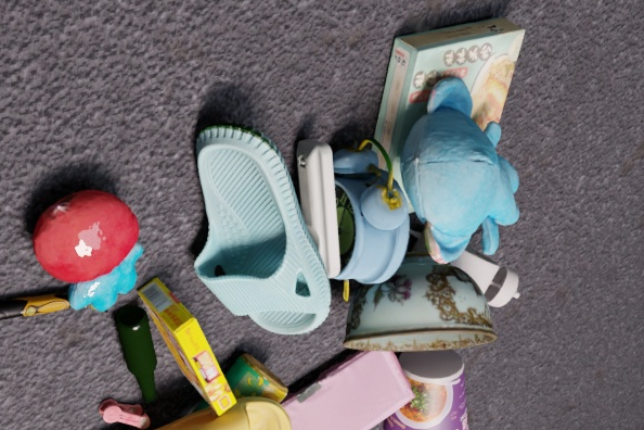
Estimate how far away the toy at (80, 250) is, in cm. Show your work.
Edge pixels: (94, 189), (94, 310)
Actual span ≈ 10.5 cm
Span in pixels = 310 - 189 = 121 px
Focal length ≈ 990 px
Depth = focal length · actual span / span in pixels = 990 · 10.5 / 121 = 85.9 cm
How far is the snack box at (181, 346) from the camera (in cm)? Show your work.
Edge pixels: (150, 280), (228, 410)
Actual span ≈ 15.2 cm
Span in pixels = √((228 - 150)² + (410 - 280)²) = 152 px
Depth = focal length · actual span / span in pixels = 990 · 15.2 / 152 = 99.0 cm
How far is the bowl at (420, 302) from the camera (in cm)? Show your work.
Edge pixels: (347, 317), (490, 310)
Actual span ≈ 15.4 cm
Span in pixels = √((490 - 347)² + (317 - 310)²) = 143 px
Depth = focal length · actual span / span in pixels = 990 · 15.4 / 143 = 106.6 cm
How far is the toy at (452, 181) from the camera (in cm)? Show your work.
Edge pixels: (434, 86), (493, 254)
Actual span ≈ 17.9 cm
Span in pixels = √((493 - 434)² + (254 - 86)²) = 178 px
Depth = focal length · actual span / span in pixels = 990 · 17.9 / 178 = 99.6 cm
